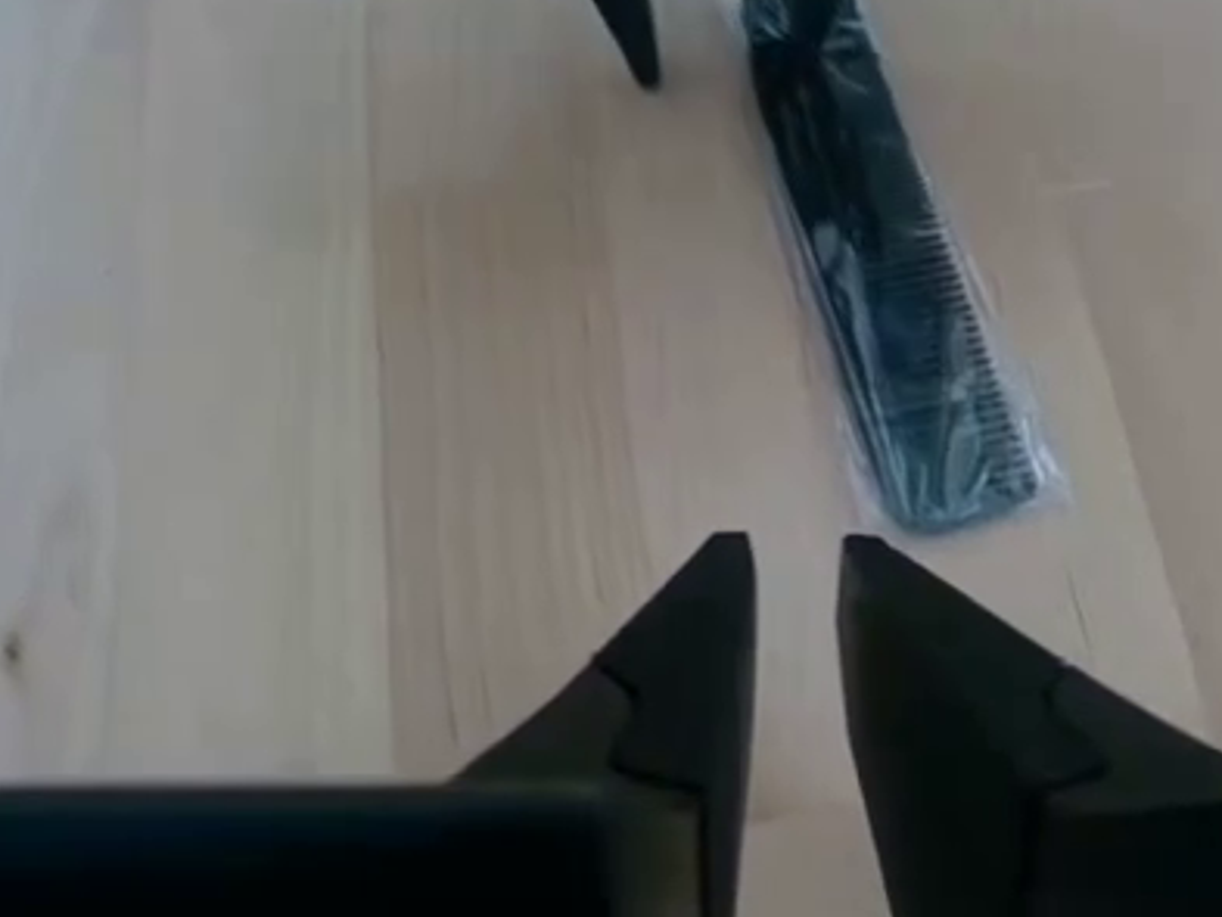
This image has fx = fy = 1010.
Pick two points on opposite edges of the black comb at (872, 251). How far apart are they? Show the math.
Actual size ≈ 3.2 cm
Opposite edges: (807, 279), (945, 222)
Size in pixels = √((945 - 807)² + (279 - 222)²) = 149 px
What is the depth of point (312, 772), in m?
0.17
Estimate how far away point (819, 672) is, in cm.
17.6
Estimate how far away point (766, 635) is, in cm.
17.7
